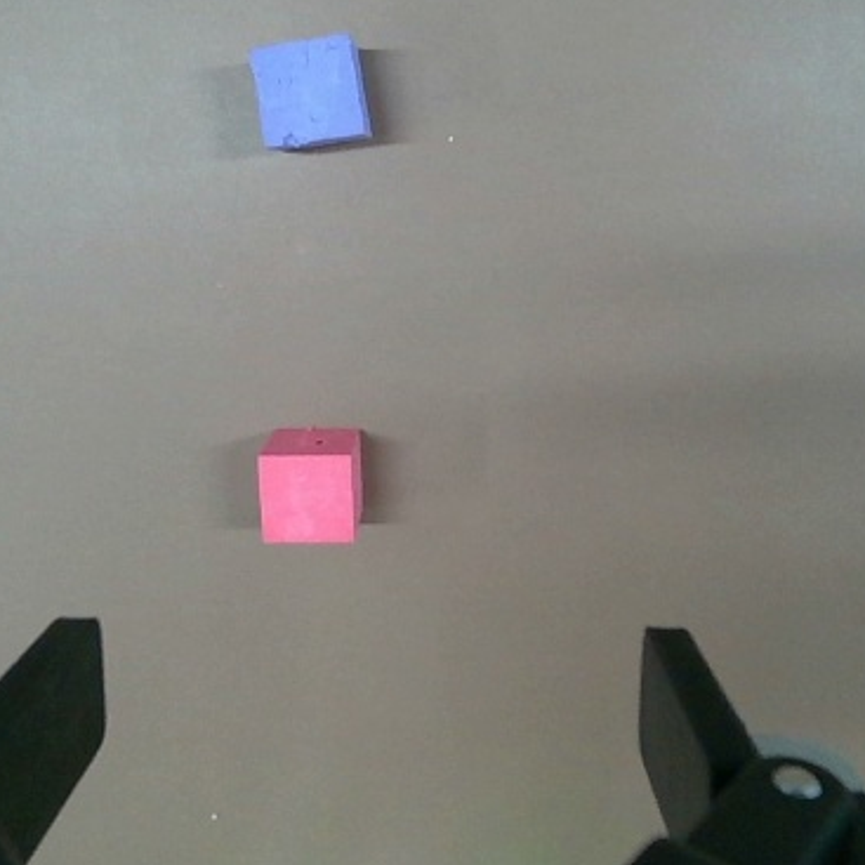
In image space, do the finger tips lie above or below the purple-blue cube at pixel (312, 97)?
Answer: below
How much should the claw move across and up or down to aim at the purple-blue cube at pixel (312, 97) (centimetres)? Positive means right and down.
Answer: [-6.1, -16.7]
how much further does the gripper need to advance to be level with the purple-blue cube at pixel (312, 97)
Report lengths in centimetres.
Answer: 39.1
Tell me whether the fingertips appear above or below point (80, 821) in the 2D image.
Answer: above
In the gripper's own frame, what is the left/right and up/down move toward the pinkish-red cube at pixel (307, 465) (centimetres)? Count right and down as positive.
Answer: [-7.0, 6.0]
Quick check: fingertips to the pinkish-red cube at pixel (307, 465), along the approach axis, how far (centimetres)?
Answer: 42.2
